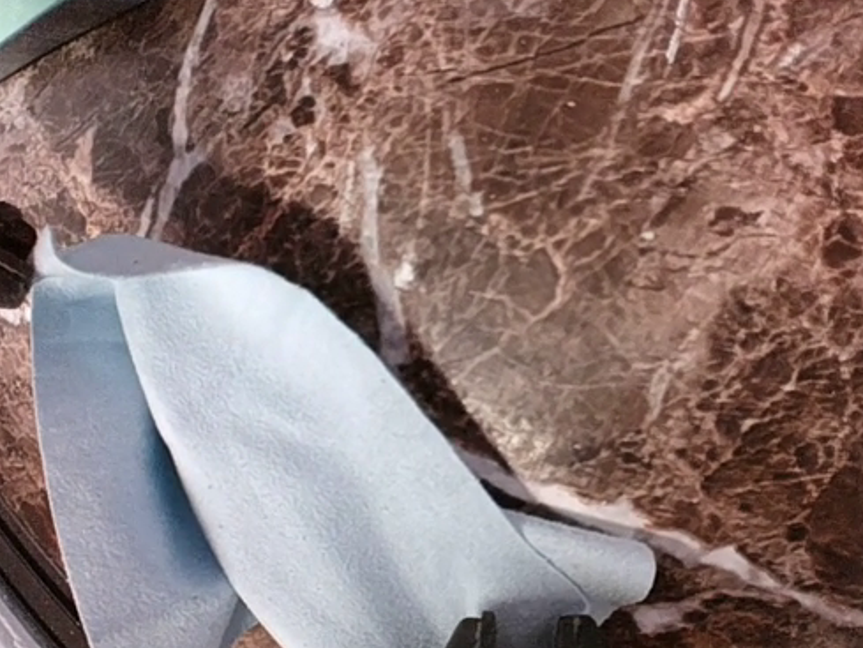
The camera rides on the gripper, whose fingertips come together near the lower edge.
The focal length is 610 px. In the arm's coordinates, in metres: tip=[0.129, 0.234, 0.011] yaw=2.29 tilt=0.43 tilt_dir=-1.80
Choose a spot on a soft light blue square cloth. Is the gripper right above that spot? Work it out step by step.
Soft light blue square cloth: at (244, 467)
Spot straight below the gripper: (531, 630)
Gap right in the picture ≈ -0.045 m
Gap up in the picture ≈ 0.030 m
Picture right, in the arm's axes = (cos(yaw), sin(yaw)) = (cos(2.29), sin(2.29)) = (-0.659, 0.752)
Picture up, in the arm's axes = (-sin(yaw), cos(yaw)) = (-0.752, -0.659)
Move = gap right × picture right + gap up × picture up = -0.045 × (-0.659, 0.752) + 0.030 × (-0.752, -0.659) = (0.007, -0.054) m
New position = tip + move = (0.129, 0.234) + (0.007, -0.054) = (0.136, 0.180) m
Length of the move = √(0.007² + (-0.054)²) = 0.054 m
Lined up (within 0.02 m)? 0.054 ≥ 0.02, so no
